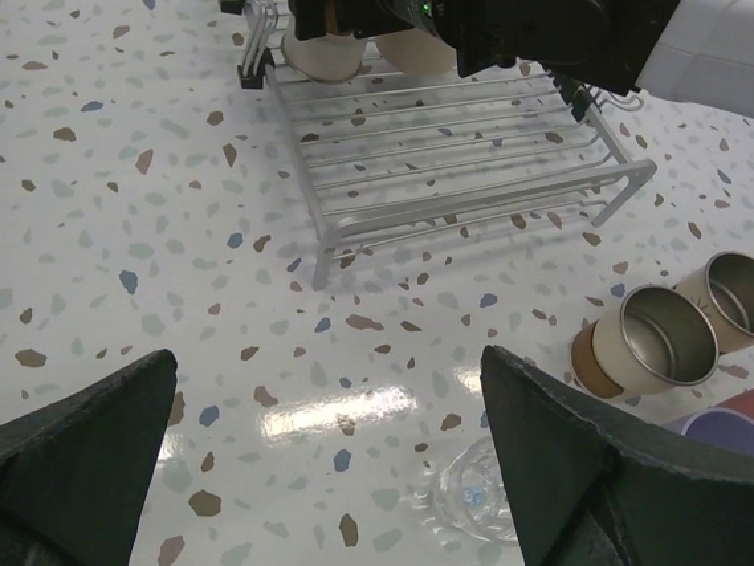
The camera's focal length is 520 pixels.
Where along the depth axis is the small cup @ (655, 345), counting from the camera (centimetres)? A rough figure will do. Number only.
42
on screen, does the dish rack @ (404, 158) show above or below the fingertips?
above
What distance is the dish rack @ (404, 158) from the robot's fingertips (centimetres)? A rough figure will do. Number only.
39
